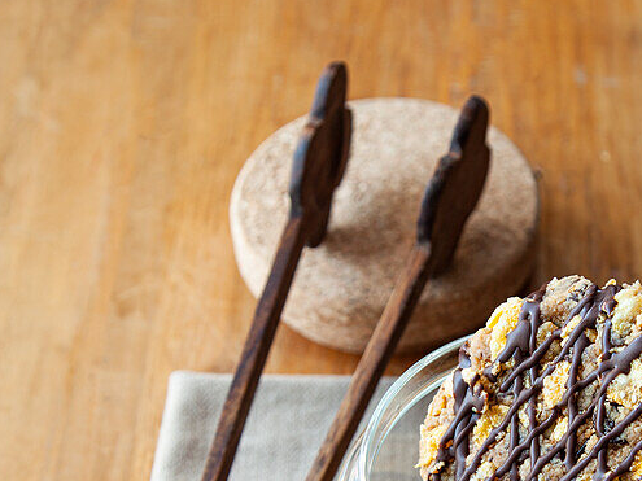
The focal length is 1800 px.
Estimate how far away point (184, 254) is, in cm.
60.3
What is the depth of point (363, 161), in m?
0.596
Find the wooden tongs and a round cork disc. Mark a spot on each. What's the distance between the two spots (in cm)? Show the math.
Wooden tongs: pixel (314, 176), depth: about 54.2 cm
Round cork disc: pixel (387, 230), depth: about 58.0 cm
Difference across the image: about 2.3 cm
Depth difference = 58.0 - 54.2 = 3.8 cm
Straight-line distance = sqrt(difference across the image^2 + depth difference^2) = sqrt(2.3^2 + 3.8^2) = 4.4 cm
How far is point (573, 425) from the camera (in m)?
0.417
